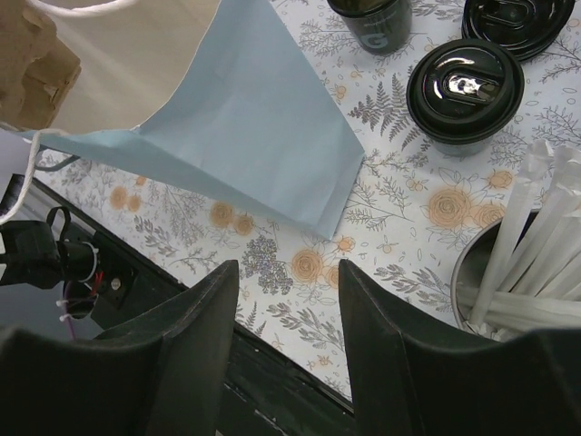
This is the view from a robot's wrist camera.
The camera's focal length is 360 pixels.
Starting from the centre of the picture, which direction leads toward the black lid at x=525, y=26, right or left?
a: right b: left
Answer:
a
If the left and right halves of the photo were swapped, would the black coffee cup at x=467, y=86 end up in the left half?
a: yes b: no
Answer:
a
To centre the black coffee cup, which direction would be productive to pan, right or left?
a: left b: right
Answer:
b
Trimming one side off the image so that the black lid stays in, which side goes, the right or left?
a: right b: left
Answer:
b
